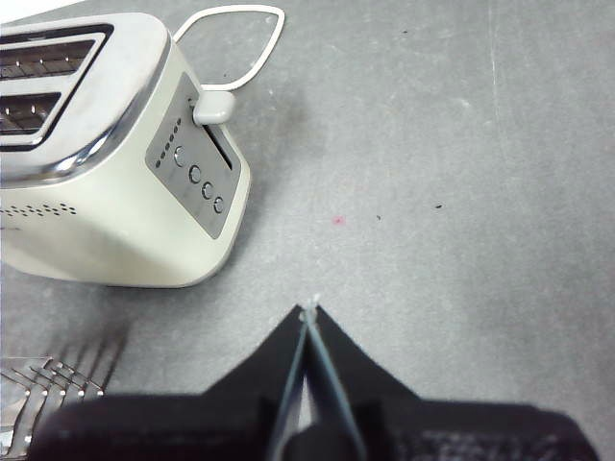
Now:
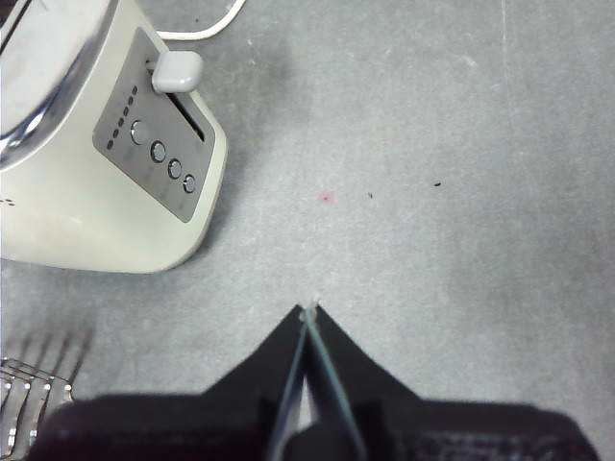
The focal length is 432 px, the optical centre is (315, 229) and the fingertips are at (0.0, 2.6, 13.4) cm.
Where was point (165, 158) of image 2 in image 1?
[200, 181]
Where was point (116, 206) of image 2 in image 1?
[159, 218]
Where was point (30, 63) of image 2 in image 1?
[99, 97]
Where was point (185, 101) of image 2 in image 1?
[217, 134]
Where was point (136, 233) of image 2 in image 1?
[173, 245]
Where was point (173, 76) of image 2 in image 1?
[210, 110]
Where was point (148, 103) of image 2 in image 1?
[189, 133]
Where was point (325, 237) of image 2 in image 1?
[338, 254]
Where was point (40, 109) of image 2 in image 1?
[103, 135]
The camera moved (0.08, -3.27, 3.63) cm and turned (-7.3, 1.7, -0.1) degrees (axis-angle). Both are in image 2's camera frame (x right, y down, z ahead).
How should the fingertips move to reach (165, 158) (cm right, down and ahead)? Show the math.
Match in image 1: (200, 181)
Lens distortion: small
Corrected for the turn = (200, 181) rotated by (7.3, -1.7, 0.1) degrees = (183, 123)
Parallax in y = 123 - 158 = -35 px
Pixels from centre = 123 - 229 = -106 px
Depth = (focal length × move down - pixels from centre × move ahead) / parallax = (432 × (-3.27) - (-106) × 3.63) / (-35) = (-1412.64 - (-384.78)) / (-35) = -1027.86 / (-35) = 29.4 cm
Right of the camera = (x - centre x) × depth / focal length = (165 - 315) × 29.4 / 432 = -10.2 cm
Down from the camera = (y - centre y) × depth / focal length = (158 - 229) × 29.4 / 432 = -4.8 cm
From the fingertips = (right, down, depth) - fingertips = (-10.2, -4.8, 29.4) - (0.0, 2.6, 13.4) = (-10.2, -7.4, 16.0) cm
Between the fingers? no
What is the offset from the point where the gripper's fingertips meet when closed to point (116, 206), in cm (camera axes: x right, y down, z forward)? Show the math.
Match in image 1: (159, 218)
Lens distortion: small
Corrected for the turn = (159, 218) rotated by (7.3, -1.7, 0.1) degrees = (142, 162)
Parallax in y = 162 - 206 = -44 px
Pixels from centre = 162 - 229 = -67 px
Depth = (focal length × move down - pixels from centre × move ahead) / parallax = (432 × (-3.27) - (-67) × 3.63) / (-44) = (-1412.64 - (-243.21)) / (-44) = -1169.43 / (-44) = 26.6 cm
Right of the camera ≈ -12.1 cm
Down from the camera ≈ -1.4 cm
From the fingertips = (right, down, depth) - fingertips = (-12.1, -1.4, 26.6) - (0.0, 2.6, 13.4) = (-12.1, -4.0, 13.2) cm
Between the fingers? no
